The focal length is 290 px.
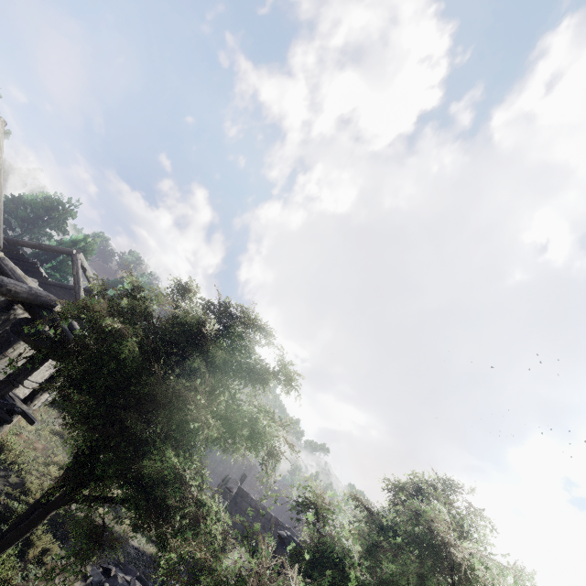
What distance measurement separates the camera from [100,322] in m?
6.39

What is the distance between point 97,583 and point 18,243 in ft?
57.6

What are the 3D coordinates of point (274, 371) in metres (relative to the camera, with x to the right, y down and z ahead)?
(-0.58, 2.41, 9.03)

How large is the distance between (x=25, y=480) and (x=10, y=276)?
8.23 m

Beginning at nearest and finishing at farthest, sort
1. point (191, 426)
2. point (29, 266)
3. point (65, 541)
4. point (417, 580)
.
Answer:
1. point (417, 580)
2. point (191, 426)
3. point (65, 541)
4. point (29, 266)

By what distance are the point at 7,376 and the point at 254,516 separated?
512 inches

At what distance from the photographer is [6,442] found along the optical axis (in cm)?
1173

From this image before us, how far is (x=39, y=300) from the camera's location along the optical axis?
8.08 m

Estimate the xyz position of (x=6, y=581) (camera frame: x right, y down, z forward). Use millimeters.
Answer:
(-7408, 7479, 7586)

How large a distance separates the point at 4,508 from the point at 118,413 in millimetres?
7293

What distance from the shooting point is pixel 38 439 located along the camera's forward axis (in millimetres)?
14391

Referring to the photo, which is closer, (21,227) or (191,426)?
(191,426)

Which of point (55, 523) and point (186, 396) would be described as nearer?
point (186, 396)

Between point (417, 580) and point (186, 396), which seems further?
point (186, 396)

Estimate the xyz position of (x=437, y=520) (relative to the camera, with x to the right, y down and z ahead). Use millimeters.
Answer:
(1952, 3080, 3967)

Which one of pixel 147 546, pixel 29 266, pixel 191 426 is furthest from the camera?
pixel 29 266

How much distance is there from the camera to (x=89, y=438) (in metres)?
5.86

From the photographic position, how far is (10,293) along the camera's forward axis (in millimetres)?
7016

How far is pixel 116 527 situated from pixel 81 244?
78.6 feet

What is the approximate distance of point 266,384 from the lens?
8.98 metres

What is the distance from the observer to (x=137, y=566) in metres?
11.7

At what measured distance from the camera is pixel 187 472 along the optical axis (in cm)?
518

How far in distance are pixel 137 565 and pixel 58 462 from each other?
5712mm
